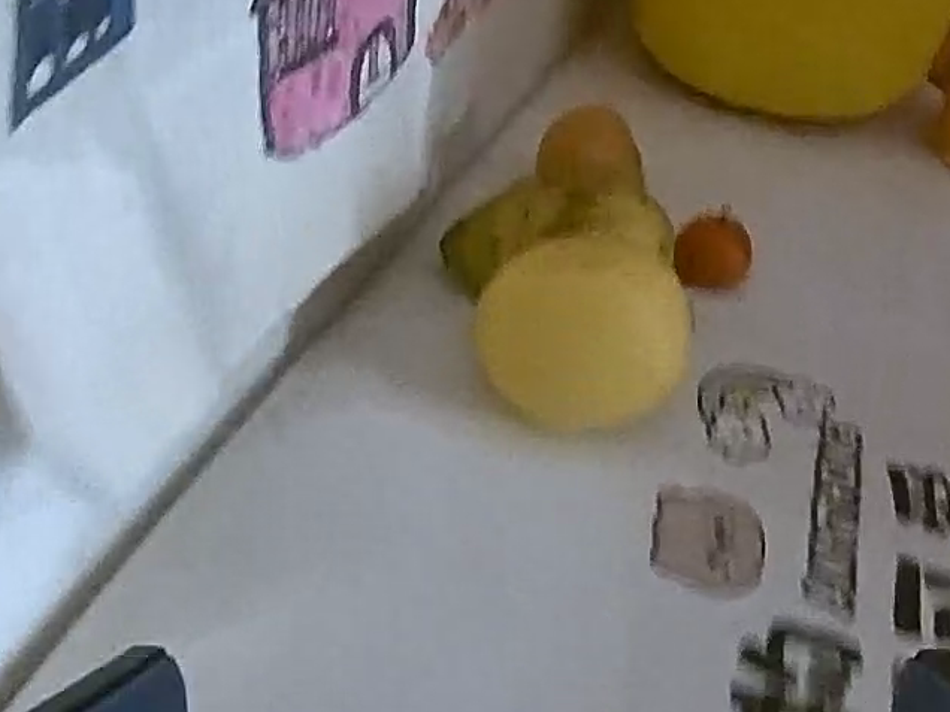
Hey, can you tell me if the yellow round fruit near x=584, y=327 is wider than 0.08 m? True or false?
false
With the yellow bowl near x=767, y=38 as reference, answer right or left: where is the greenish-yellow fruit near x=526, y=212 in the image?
left
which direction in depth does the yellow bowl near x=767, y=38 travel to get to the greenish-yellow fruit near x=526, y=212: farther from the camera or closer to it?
closer
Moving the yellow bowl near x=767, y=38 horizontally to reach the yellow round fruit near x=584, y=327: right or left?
left
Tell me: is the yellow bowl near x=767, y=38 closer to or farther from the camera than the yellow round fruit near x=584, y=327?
farther
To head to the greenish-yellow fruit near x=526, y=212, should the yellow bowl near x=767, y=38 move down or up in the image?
down
